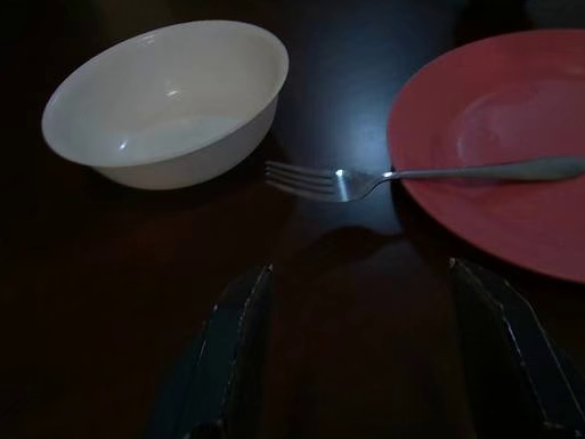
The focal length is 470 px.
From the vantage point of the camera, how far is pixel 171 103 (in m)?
0.341

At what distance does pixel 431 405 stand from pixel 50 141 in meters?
0.243

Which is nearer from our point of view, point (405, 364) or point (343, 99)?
point (405, 364)

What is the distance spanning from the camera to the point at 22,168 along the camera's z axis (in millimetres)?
342

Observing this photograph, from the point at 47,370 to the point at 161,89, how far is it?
7.98 inches

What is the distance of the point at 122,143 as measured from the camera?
324mm

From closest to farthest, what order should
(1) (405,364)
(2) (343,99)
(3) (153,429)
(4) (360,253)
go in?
(3) (153,429), (1) (405,364), (4) (360,253), (2) (343,99)

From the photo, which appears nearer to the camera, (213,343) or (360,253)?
(213,343)

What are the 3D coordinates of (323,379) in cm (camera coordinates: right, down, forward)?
(1.3, 6.9, 19.8)

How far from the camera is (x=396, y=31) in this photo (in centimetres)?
36.9

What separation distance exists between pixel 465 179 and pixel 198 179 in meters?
0.151

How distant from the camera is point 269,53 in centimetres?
30.3

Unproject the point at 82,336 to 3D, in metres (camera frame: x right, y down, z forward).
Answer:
(-0.105, 0.059, 0.238)

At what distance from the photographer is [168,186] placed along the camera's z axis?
0.887 feet

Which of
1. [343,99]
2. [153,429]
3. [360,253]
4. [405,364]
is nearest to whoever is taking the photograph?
[153,429]

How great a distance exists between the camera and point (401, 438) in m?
0.176

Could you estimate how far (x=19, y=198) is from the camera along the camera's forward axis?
31.9cm

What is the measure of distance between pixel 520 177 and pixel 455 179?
34mm

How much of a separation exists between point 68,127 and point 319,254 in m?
0.180

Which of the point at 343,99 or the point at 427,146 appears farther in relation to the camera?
the point at 343,99

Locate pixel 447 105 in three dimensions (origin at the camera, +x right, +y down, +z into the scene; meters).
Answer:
(0.098, -0.072, 0.283)

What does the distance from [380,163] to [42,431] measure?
217 mm

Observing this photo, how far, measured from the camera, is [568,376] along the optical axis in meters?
0.067
